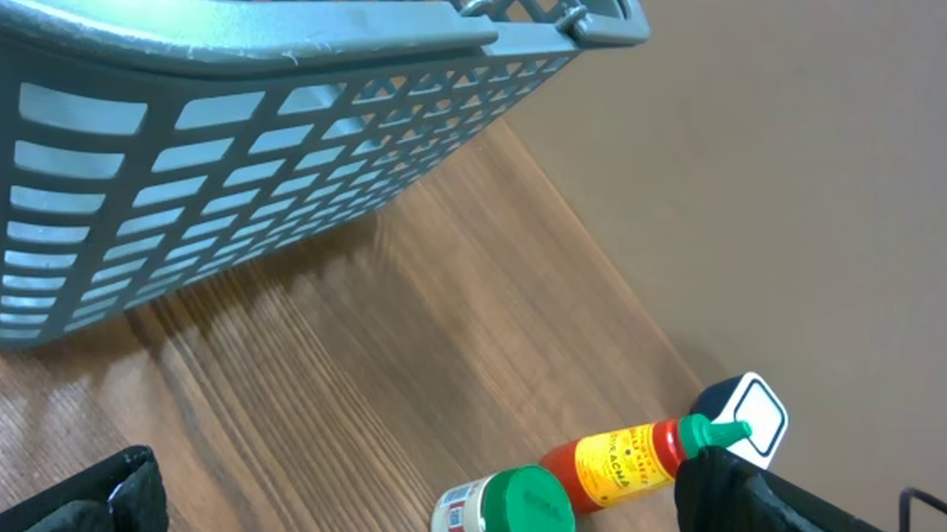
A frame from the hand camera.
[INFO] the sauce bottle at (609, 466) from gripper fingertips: 39.5 cm
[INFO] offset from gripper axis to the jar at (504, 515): right by 4.8 cm / down by 21.3 cm
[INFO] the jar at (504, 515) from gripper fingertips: 28.0 cm
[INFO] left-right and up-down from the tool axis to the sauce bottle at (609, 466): right by 14.6 cm / down by 25.7 cm
